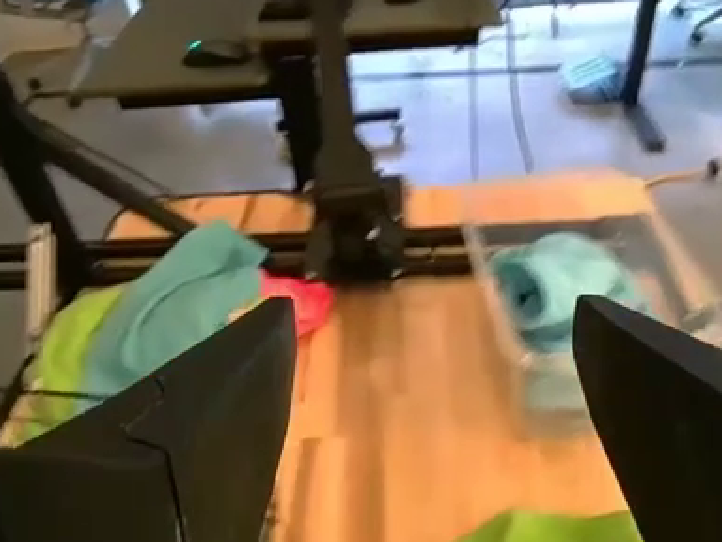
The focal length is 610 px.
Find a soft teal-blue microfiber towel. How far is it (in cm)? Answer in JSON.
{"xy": [548, 271], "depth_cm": 53.4}
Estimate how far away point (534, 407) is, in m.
0.552
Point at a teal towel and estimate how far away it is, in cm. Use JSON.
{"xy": [175, 307], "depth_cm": 64.9}
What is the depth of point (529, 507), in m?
0.535
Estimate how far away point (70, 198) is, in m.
0.855
